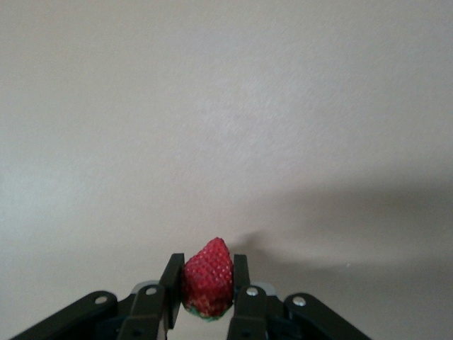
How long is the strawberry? 36 mm.
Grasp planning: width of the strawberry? 25 mm.
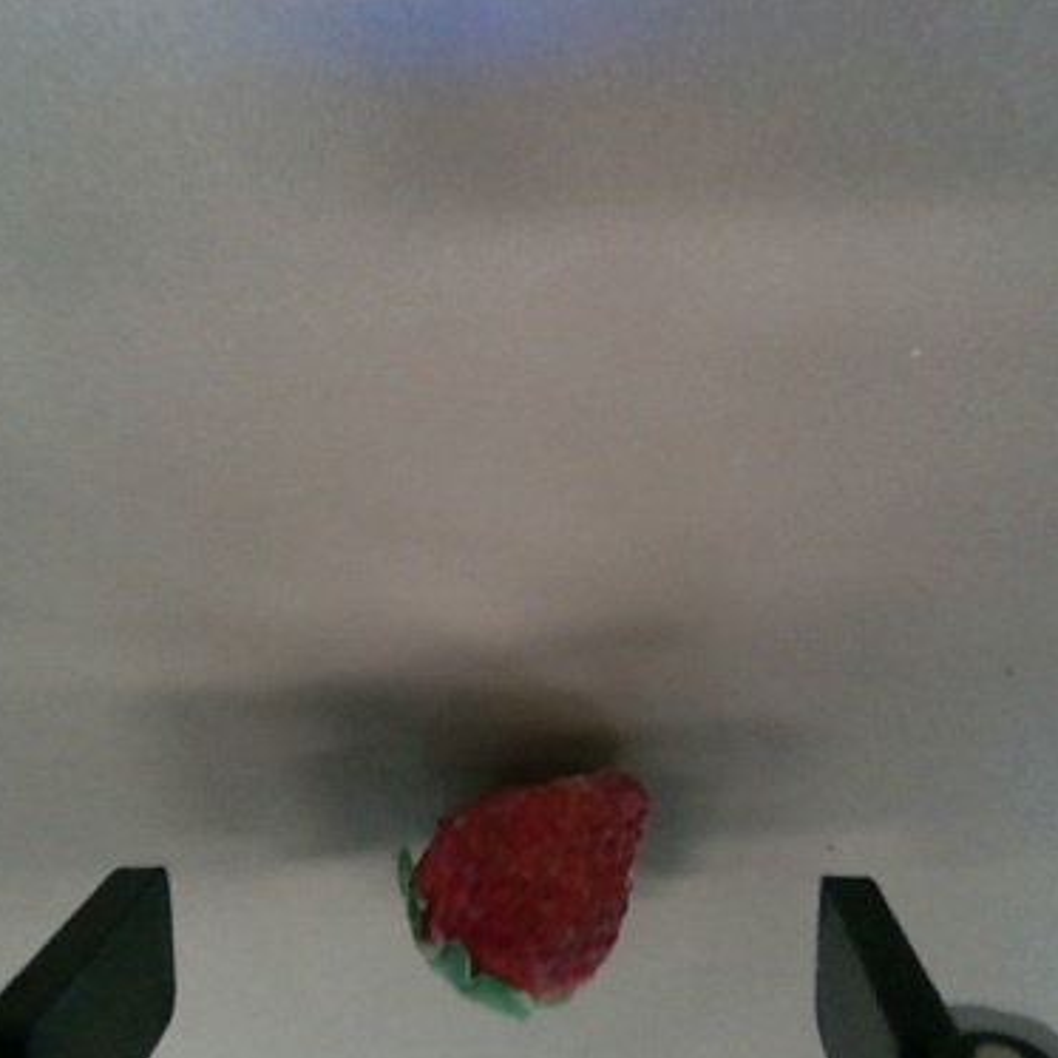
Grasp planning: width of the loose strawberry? 32 mm.
